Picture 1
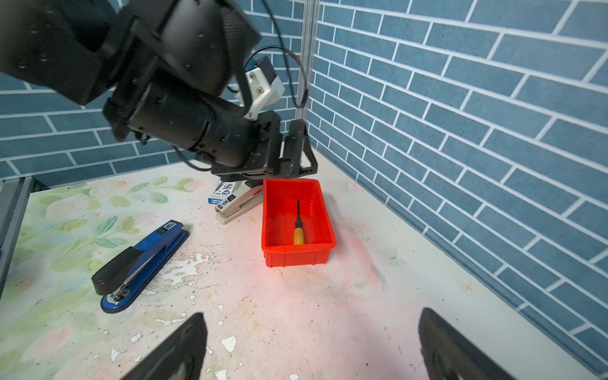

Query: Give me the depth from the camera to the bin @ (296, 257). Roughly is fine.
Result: About 16 inches from the camera.
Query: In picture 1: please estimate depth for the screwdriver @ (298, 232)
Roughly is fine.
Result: 18 inches from the camera.
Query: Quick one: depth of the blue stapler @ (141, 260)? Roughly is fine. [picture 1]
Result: About 13 inches from the camera.
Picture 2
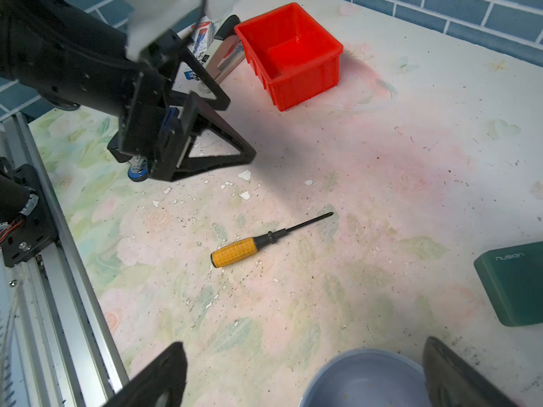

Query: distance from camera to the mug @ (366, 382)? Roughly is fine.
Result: Its depth is about 8 inches.
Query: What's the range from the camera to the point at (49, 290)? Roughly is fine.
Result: I'd estimate 14 inches.
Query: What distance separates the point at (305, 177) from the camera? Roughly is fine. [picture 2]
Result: Approximately 14 inches.
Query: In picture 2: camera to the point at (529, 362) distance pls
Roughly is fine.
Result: It's about 7 inches away.
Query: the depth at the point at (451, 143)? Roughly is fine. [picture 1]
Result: Roughly 18 inches from the viewpoint.
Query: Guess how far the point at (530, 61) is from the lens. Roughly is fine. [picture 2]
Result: That's 14 inches.
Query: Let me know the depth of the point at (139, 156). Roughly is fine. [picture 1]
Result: Looks like 24 inches.
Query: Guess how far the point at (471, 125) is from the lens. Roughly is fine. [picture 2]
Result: Roughly 13 inches.
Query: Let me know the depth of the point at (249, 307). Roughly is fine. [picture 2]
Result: That's 11 inches.
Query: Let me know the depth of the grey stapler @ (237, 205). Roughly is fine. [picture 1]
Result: Looks like 19 inches.
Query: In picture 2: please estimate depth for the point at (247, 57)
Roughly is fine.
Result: 19 inches or so.
